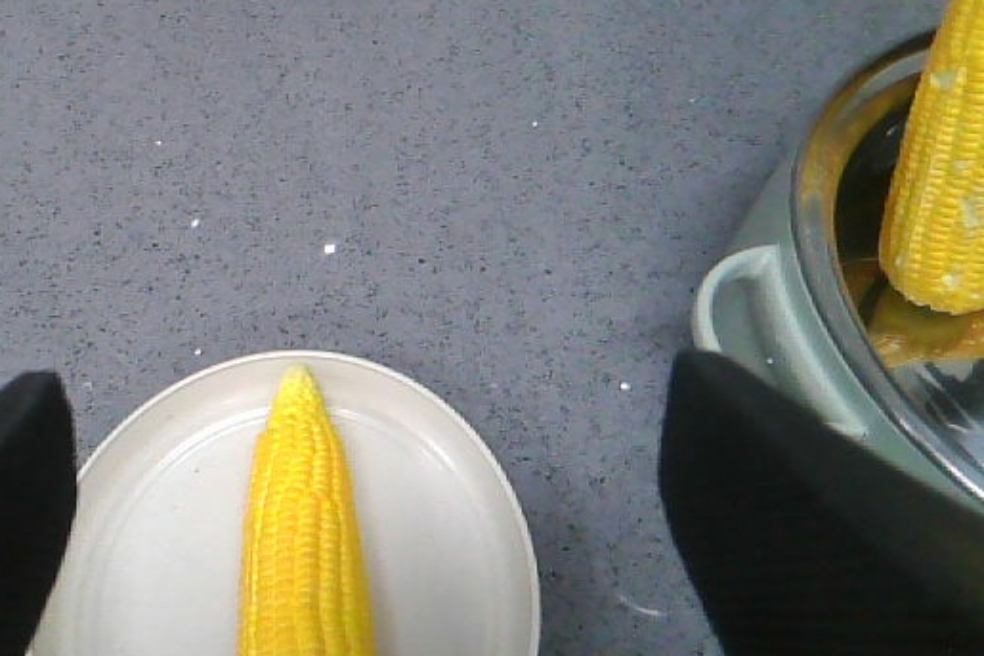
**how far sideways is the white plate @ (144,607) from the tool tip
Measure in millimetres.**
left by 83

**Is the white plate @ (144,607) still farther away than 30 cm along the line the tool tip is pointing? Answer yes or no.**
no

